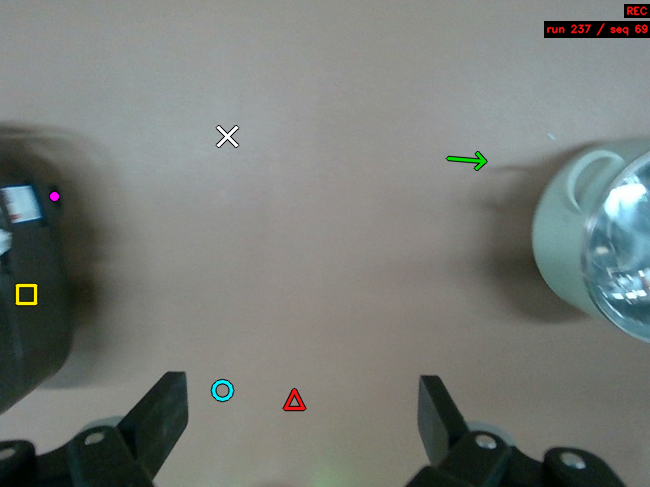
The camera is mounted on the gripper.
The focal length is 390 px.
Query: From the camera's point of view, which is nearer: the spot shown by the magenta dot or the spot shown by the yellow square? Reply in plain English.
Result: The spot shown by the yellow square sits closer.
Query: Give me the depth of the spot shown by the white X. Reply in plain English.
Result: Its depth is about 22.2 in.
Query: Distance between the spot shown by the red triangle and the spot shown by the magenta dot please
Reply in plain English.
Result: Approximately 18.8 in.
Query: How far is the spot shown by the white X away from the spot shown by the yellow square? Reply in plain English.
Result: About 12.9 in apart.
